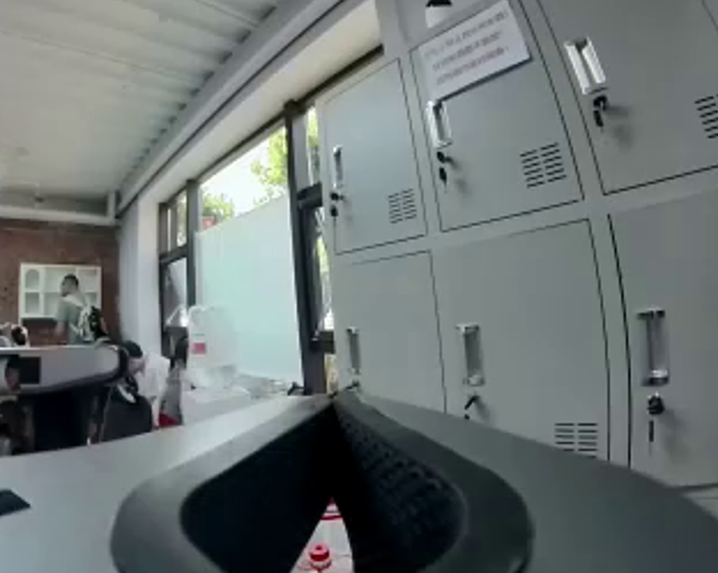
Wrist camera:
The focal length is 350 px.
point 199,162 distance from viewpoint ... 2834 millimeters
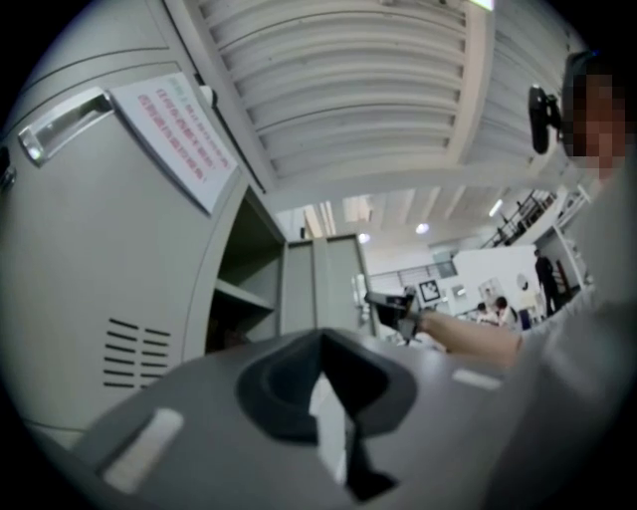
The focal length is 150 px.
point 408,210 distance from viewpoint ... 4925 millimeters
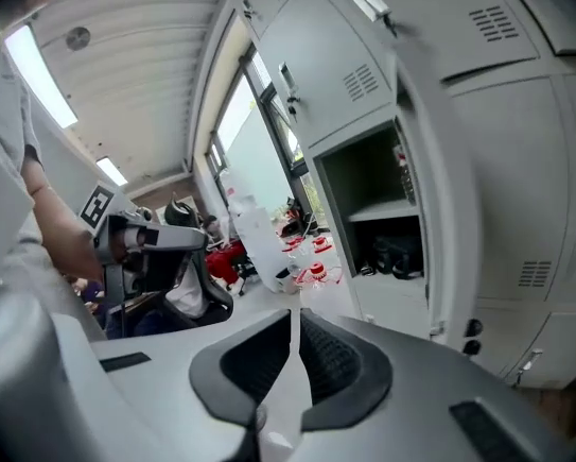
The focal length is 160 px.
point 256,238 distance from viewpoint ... 1513 millimeters
